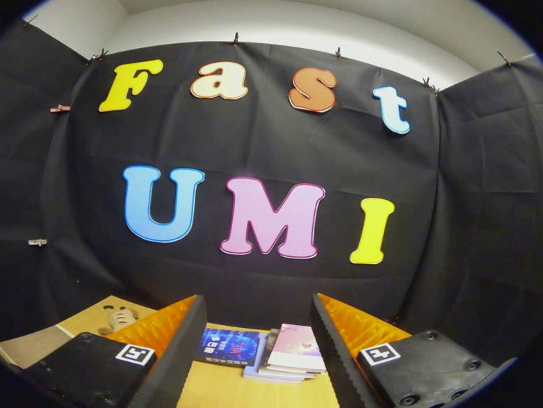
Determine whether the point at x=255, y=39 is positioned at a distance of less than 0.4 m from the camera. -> no
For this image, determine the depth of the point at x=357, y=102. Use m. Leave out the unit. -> 0.838
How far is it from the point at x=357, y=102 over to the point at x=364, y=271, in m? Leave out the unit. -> 0.803
